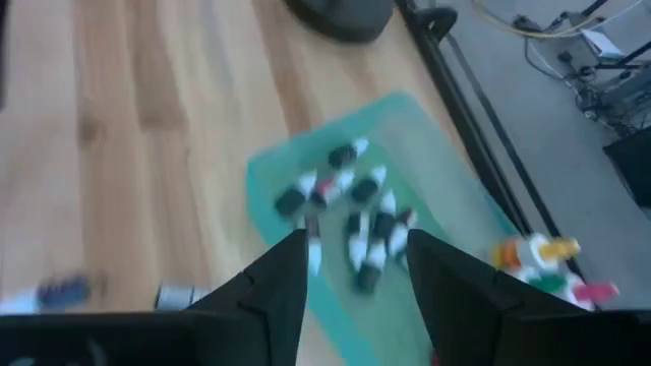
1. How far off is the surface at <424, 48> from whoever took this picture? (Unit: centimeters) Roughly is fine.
46 cm
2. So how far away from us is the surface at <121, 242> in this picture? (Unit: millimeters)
238 mm
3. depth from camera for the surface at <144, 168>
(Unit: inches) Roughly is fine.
10 in
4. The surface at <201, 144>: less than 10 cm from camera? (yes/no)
no
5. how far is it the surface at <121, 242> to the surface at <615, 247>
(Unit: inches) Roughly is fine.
92 in
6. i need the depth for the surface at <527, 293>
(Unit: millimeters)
64 mm
